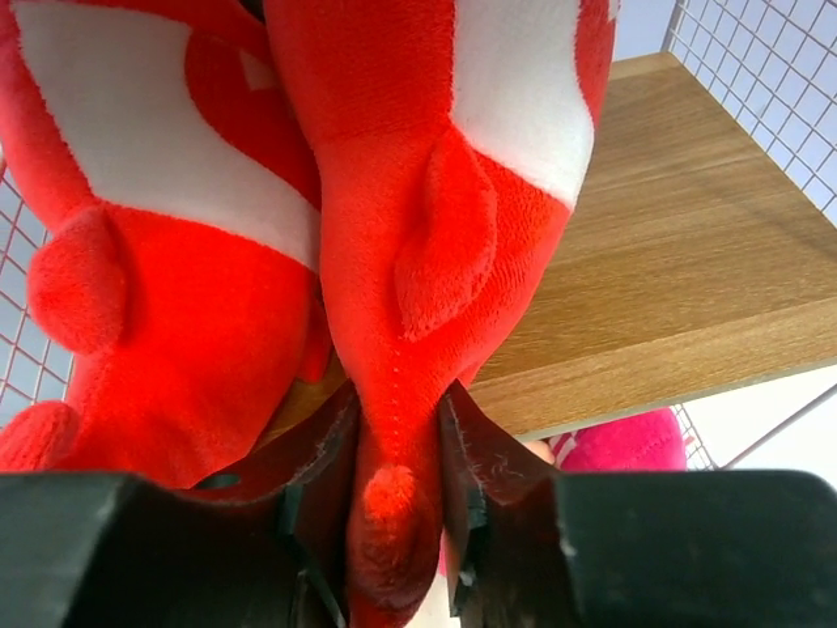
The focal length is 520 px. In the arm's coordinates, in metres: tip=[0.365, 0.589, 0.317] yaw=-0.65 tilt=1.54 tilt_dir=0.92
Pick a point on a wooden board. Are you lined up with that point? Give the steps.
Wooden board: at (689, 281)
Going straight down, the gripper lands at: (403, 384)
Gap right in the image: about 0.106 m
Gap up in the image: about 0.053 m
Image right, in the arm's axes = (cos(yaw), sin(yaw)) = (cos(-0.65), sin(-0.65)) = (0.796, -0.605)
Image up, in the arm's axes = (-sin(yaw), cos(yaw)) = (0.605, 0.796)
Move = gap right * image right + gap up * image up = 0.106 * (0.796, -0.605) + 0.053 * (0.605, 0.796) = (0.116, -0.022) m
New position = tip + move = (0.365, 0.589) + (0.116, -0.022) = (0.481, 0.567) m
Distance to move = sqrt(0.116^2 + (-0.022)^2) = 0.118 m
Lined up (within 0.02 m)? 0.118 >= 0.02, so no
